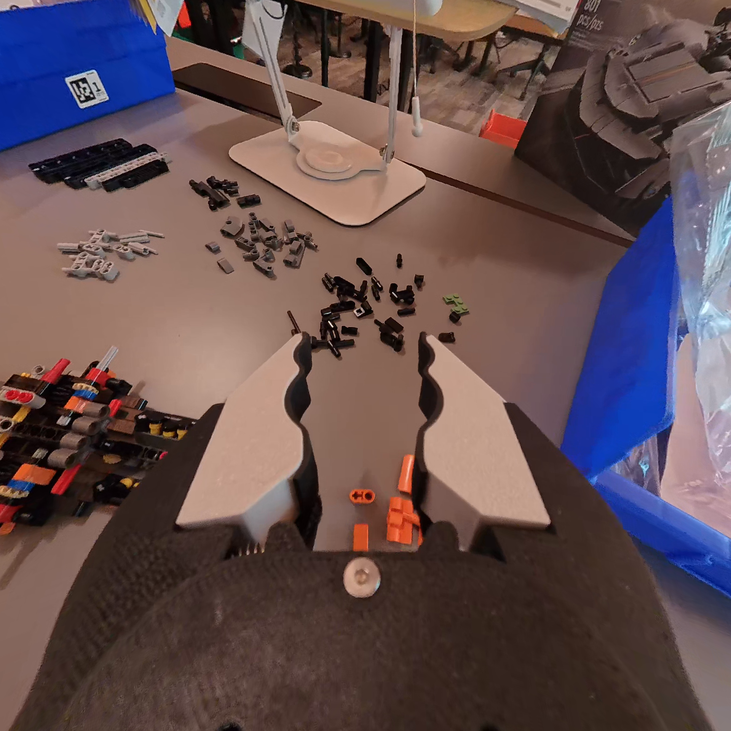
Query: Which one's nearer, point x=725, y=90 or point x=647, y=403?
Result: point x=647, y=403
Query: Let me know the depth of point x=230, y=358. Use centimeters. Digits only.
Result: 24
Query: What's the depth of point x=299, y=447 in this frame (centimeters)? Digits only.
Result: 8
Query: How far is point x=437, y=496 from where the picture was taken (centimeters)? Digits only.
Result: 7
